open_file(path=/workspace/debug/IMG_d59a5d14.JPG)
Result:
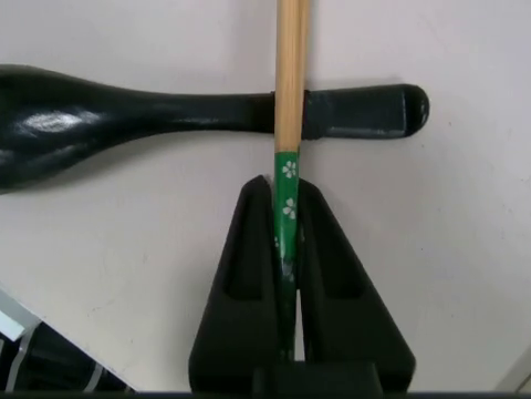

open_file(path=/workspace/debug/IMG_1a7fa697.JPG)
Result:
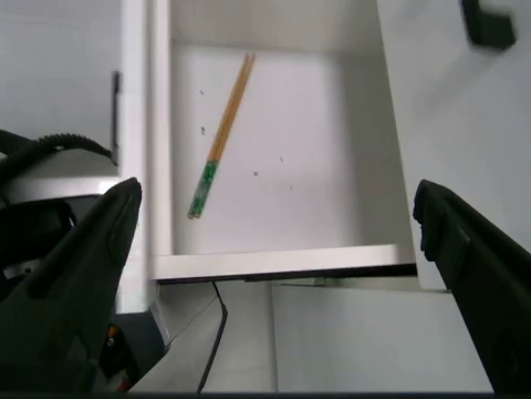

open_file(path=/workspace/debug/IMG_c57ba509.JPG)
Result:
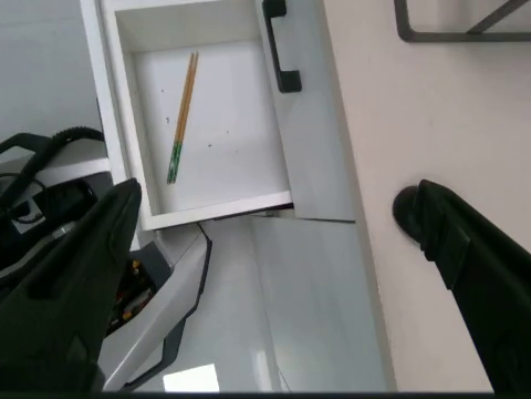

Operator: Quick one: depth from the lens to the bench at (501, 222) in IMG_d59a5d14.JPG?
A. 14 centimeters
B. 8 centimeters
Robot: A
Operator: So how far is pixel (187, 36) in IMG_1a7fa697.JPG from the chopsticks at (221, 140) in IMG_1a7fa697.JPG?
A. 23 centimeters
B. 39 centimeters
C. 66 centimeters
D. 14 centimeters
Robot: D
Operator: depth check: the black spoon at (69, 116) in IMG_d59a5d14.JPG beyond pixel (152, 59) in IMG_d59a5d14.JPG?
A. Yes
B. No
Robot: B
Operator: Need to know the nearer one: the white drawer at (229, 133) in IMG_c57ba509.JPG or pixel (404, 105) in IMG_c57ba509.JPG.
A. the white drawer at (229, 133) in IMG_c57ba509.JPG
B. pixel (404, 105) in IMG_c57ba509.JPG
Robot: B
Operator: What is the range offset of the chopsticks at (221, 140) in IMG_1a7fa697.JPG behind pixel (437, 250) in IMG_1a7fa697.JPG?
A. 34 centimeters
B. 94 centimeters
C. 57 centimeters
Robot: A
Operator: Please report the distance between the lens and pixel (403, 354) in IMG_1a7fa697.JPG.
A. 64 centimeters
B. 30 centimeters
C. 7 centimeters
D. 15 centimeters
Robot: B
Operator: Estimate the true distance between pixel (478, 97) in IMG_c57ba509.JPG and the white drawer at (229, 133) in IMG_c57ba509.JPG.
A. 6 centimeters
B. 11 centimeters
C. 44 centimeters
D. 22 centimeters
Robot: C
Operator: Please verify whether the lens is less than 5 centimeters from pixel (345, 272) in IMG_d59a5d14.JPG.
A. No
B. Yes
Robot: A
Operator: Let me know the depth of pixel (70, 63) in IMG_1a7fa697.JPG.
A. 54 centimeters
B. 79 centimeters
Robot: B
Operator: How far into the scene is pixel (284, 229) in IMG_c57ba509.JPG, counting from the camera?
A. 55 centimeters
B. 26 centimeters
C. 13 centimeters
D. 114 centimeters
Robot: A
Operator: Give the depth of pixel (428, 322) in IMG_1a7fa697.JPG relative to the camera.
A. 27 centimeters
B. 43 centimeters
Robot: A
